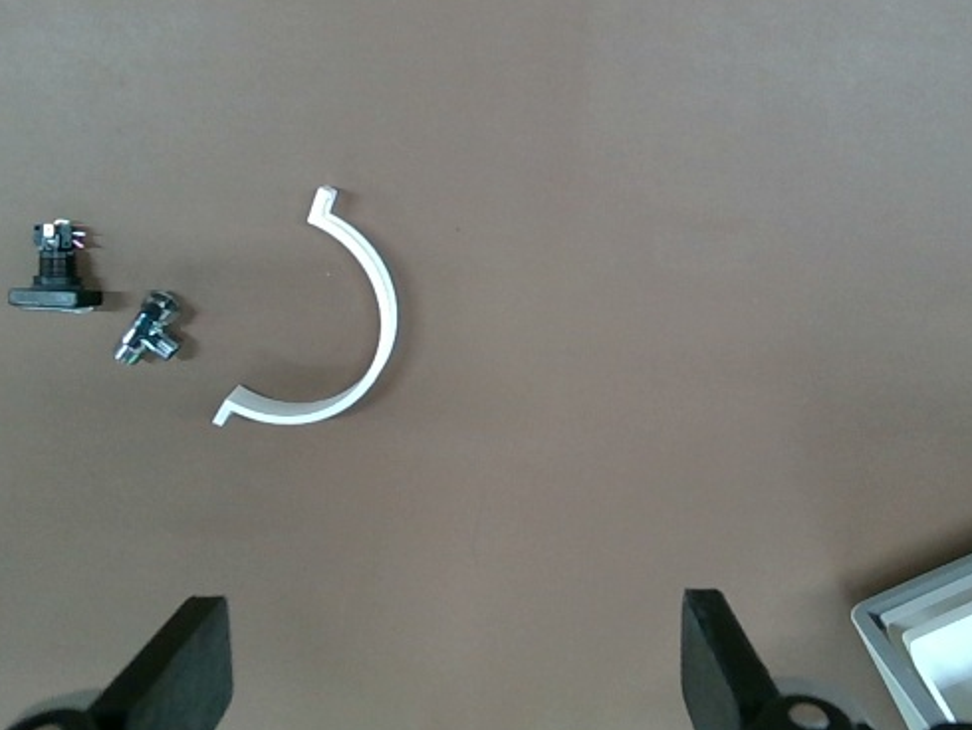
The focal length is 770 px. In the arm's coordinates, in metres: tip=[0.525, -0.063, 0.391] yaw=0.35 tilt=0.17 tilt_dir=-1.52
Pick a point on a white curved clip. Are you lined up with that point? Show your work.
White curved clip: pixel (244, 401)
Where the gripper would land: (519, 270)
Gap right in the picture ≈ -0.202 m
Gap up in the picture ≈ -0.090 m
Picture right, in the arm's axes = (cos(yaw), sin(yaw)) = (cos(0.35), sin(0.35)) = (0.939, 0.343)
Picture up, in the arm's axes = (-sin(yaw), cos(yaw)) = (-0.343, 0.939)
Move = gap right × picture right + gap up × picture up = -0.202 × (0.939, 0.343) + (-0.090) × (-0.343, 0.939) = (-0.159, -0.154) m
Target = tip + move = (0.525, -0.063) + (-0.159, -0.154) = (0.366, -0.217) m
Length of the move = √((-0.159)² + (-0.154)²) = 0.221 m
Lined up (within 0.02 m)? 0.221 ≥ 0.02, so no
